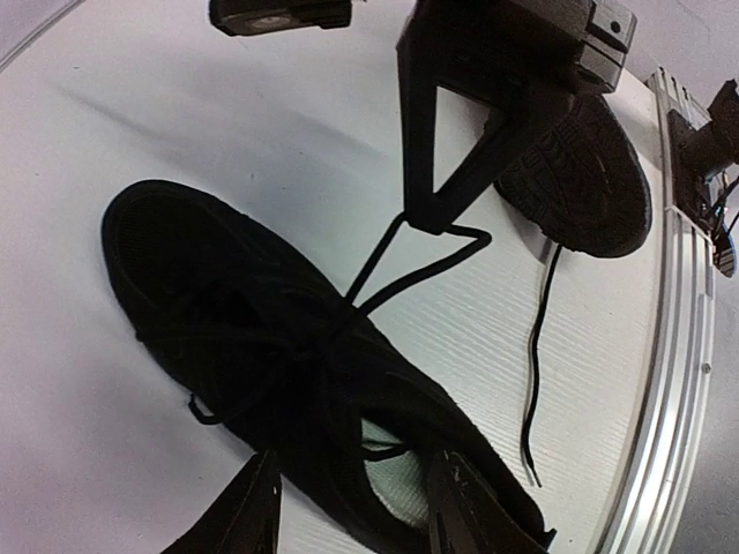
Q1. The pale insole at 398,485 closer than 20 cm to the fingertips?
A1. Yes

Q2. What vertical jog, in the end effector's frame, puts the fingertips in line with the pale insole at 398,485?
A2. 12.6 cm down

